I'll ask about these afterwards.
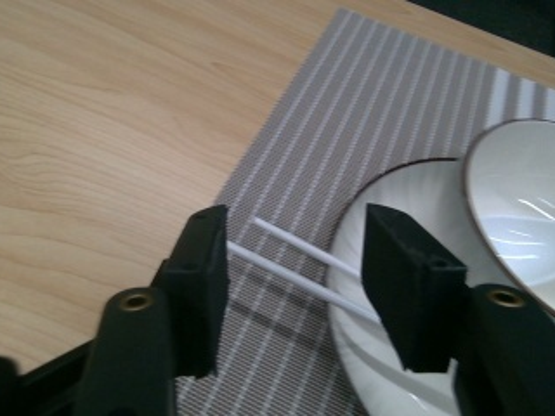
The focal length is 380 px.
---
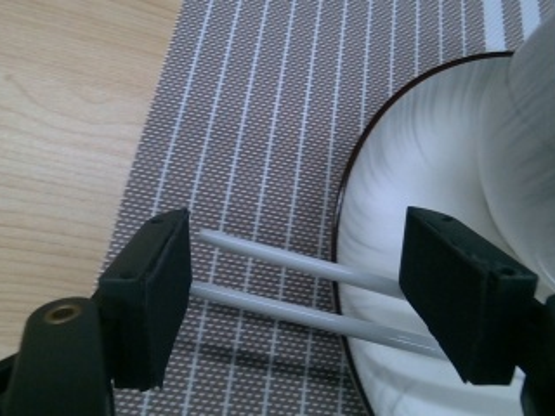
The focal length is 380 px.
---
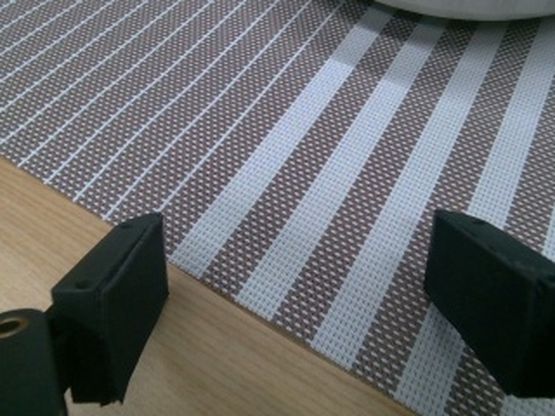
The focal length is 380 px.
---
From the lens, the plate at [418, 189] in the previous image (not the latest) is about 15.3 cm away.
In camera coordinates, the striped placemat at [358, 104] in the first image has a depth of 29.0 cm.
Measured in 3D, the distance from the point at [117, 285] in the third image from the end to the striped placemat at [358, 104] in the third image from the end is 21.1 cm.
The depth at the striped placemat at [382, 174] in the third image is 12.4 cm.
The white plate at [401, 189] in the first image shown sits 23.0 cm from the camera.
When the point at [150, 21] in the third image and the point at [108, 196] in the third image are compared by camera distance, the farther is the point at [150, 21] in the third image.
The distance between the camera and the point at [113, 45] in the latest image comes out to 15.3 cm.
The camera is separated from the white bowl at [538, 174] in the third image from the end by 20.6 cm.
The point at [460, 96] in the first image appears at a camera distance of 31.1 cm.
